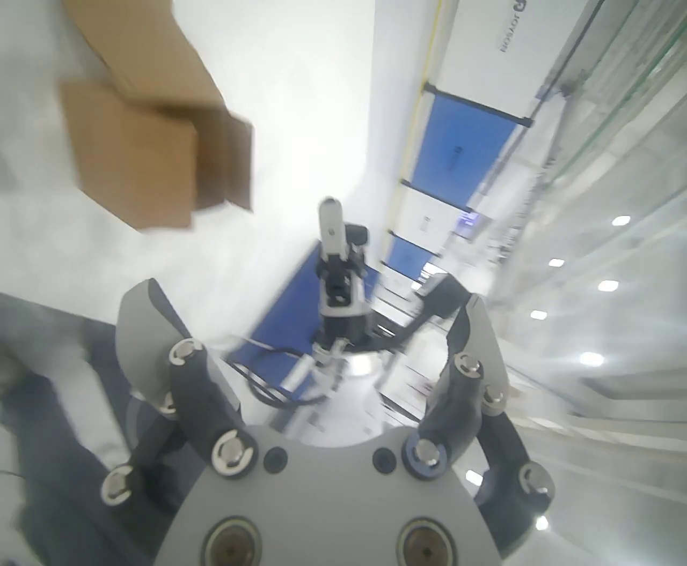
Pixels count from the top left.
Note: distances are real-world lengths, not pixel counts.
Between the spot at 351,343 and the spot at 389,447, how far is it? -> roughly 213 mm
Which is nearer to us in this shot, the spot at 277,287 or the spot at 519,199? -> the spot at 277,287
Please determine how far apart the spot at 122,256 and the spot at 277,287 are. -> roughly 377 mm
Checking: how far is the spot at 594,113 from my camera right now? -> roughly 3548 mm
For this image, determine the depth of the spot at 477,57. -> roughly 2198 mm
